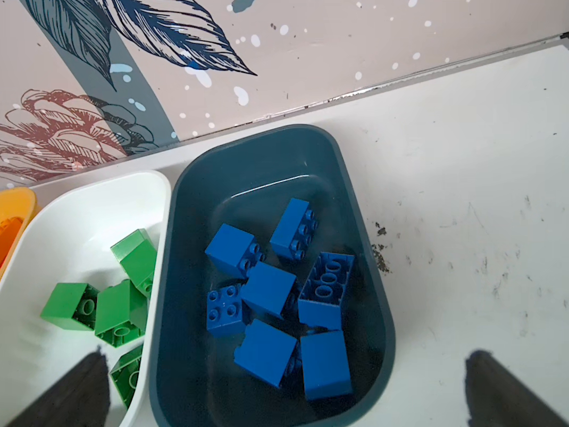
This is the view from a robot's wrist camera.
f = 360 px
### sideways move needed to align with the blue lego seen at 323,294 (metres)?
0.029m right, more or less.

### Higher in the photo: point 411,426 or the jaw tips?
The jaw tips are higher in the photo.

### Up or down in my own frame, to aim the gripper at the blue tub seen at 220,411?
The gripper should go down.

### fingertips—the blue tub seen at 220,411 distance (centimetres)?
The blue tub seen at 220,411 is 22.1cm away.

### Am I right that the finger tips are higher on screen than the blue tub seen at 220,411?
Yes.

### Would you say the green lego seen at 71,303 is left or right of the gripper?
Left!

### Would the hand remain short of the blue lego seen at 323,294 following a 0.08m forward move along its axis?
Yes.

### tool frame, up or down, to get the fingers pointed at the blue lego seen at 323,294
The gripper should go down.

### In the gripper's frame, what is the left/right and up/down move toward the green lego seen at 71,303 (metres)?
Shift 0.198m left and 0.170m down.

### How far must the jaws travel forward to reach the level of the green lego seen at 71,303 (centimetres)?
18.2cm forward.

